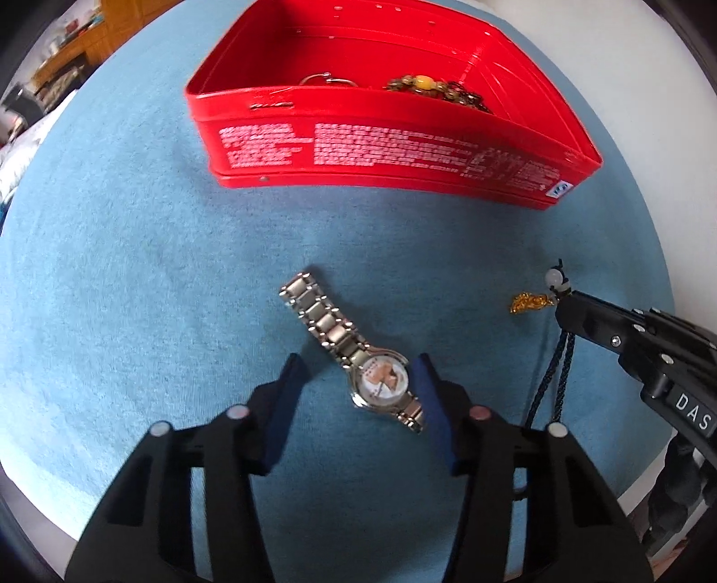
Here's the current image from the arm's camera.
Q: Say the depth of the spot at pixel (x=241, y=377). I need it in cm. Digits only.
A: 11.3
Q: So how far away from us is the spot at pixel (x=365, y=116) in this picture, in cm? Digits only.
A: 10.5
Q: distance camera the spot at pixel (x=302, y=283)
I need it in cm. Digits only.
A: 12.5
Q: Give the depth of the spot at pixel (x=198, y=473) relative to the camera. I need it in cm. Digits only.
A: 9.6
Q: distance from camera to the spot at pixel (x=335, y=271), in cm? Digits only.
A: 13.4
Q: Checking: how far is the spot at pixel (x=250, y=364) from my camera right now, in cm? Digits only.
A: 11.6
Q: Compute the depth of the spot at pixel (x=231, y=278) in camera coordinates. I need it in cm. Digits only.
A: 12.4
